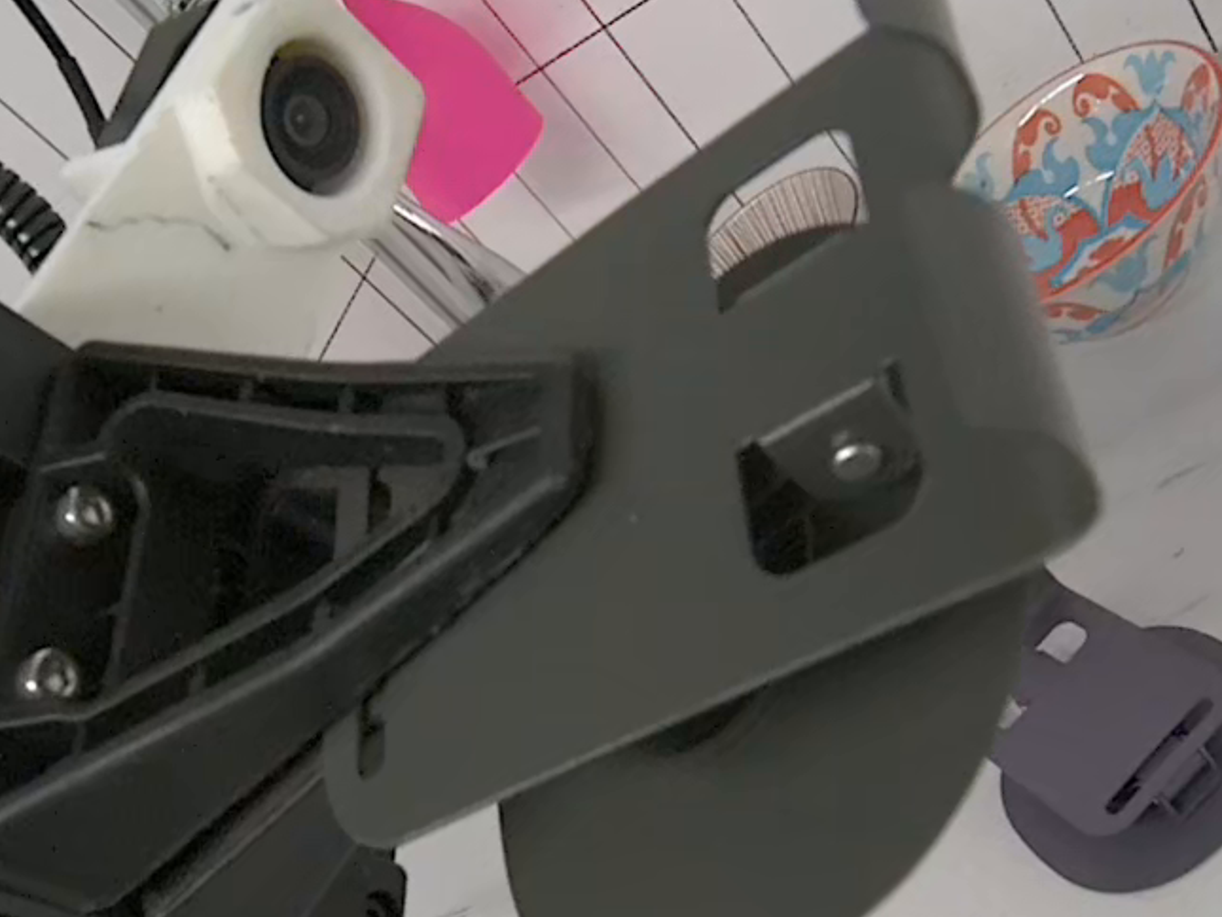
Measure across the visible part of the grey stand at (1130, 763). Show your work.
True size ≈ 7.8 cm
Edge pixels: (1086, 888), (1179, 627)
Size in the image = √((1179 − 1086)² + (888 − 627)²) = 277 px
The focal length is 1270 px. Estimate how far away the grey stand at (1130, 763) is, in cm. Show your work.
Distance = focal length × true size ÷ size in the image = 1270 × 7.8 ÷ 277 = 35.8 cm
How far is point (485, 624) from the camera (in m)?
0.12
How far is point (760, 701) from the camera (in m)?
0.12
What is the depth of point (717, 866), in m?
0.12
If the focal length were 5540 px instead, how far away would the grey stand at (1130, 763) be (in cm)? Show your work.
Distance = focal length × true size ÷ size in the image = 5540 × 7.8 ÷ 277 = 156.0 cm
